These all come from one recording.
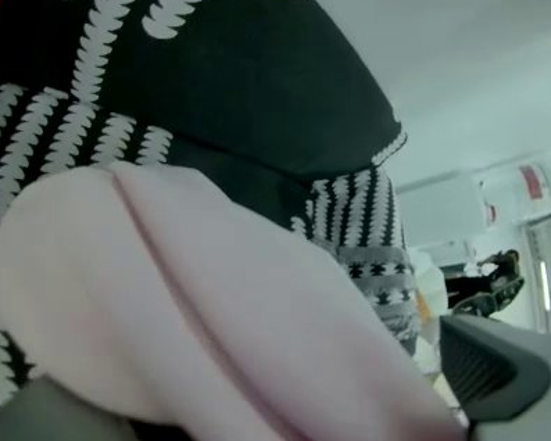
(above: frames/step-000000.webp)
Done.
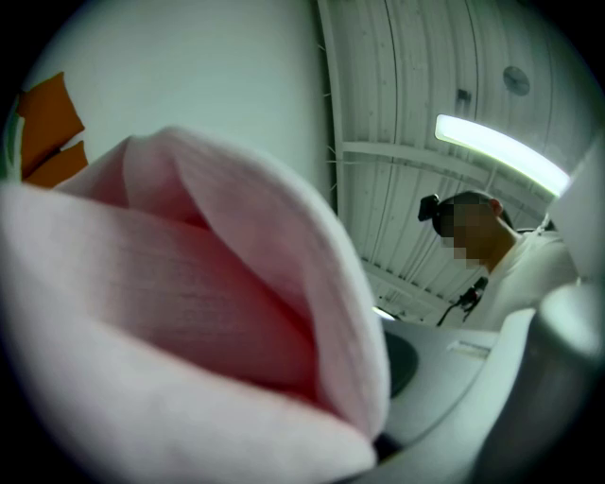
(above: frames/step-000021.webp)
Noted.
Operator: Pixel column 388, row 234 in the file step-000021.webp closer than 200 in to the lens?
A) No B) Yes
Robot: B
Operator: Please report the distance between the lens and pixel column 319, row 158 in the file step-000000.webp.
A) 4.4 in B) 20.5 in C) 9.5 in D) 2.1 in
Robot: B
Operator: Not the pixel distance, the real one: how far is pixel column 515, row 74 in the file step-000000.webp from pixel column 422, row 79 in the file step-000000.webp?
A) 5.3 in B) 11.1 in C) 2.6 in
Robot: B
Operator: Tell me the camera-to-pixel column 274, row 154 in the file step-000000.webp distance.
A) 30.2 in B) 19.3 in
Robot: B
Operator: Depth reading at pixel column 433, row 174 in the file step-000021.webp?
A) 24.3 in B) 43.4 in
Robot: B
